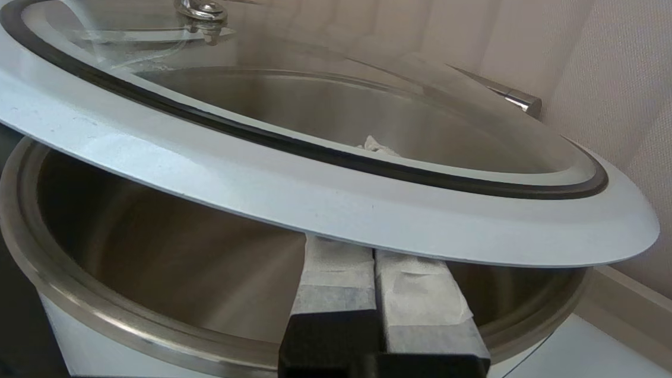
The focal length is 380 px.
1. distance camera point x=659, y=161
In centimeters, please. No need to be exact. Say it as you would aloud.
twenty-eight centimetres
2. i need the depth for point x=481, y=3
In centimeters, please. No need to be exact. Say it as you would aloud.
thirty-six centimetres
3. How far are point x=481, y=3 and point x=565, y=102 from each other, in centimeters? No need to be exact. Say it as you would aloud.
twelve centimetres
